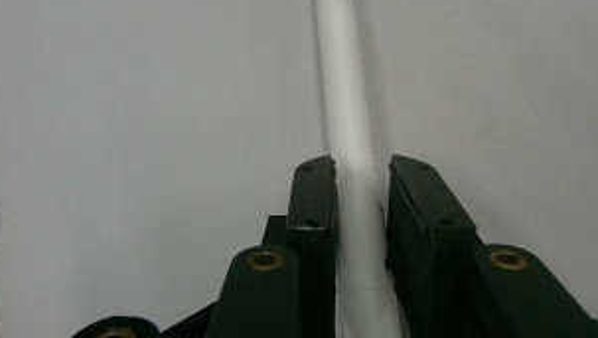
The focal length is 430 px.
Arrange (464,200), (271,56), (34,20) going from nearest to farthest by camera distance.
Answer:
1. (464,200)
2. (271,56)
3. (34,20)

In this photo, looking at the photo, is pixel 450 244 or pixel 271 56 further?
pixel 271 56

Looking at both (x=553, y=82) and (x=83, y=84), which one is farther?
(x=83, y=84)

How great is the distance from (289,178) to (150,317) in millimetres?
51

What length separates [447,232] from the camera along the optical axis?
0.218 feet

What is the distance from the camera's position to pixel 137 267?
0.388 ft

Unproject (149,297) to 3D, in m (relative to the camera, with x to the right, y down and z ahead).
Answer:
(-0.039, 0.033, 0.114)

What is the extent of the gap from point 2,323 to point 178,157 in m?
0.062

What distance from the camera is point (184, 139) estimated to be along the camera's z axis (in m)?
0.135

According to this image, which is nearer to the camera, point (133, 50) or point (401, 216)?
point (401, 216)

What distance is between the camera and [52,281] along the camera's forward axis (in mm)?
120

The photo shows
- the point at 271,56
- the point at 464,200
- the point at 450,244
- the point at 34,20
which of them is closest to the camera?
the point at 450,244

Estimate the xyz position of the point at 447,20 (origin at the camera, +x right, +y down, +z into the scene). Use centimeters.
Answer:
(5.0, -5.0, 14.0)

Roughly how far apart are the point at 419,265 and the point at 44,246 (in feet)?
0.351

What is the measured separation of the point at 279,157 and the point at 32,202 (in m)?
0.076

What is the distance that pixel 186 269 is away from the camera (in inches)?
4.56

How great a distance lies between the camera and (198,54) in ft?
0.494

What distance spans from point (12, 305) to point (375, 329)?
0.099 metres

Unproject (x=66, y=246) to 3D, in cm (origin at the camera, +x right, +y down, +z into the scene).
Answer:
(-6.5, 2.2, 12.5)

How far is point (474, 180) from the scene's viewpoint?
114mm

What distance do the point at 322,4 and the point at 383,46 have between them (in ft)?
0.079

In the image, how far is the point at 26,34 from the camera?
0.555ft

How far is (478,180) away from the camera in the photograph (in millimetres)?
113
